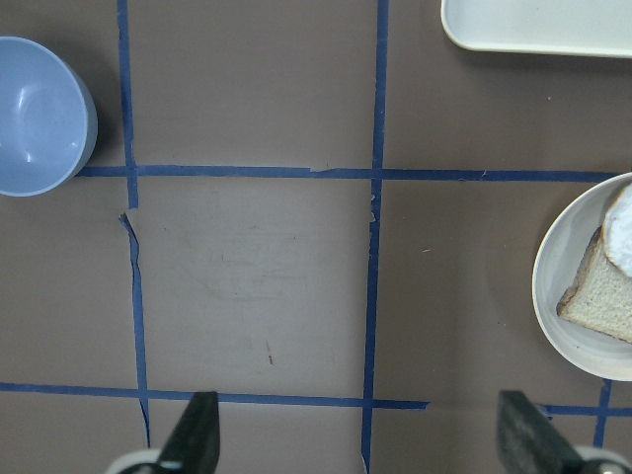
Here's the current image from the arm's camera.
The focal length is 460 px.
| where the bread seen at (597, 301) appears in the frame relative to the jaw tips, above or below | Above. |
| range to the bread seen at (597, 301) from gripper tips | 37 cm. |
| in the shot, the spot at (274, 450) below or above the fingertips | Below. |
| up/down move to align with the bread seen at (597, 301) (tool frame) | Down: 3 cm. |
